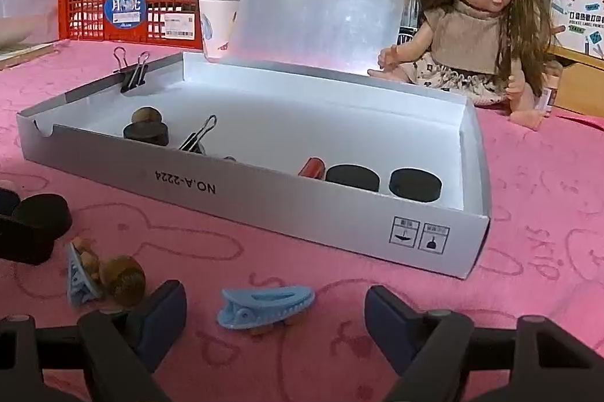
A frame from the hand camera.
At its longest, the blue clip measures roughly 36 millimetres.
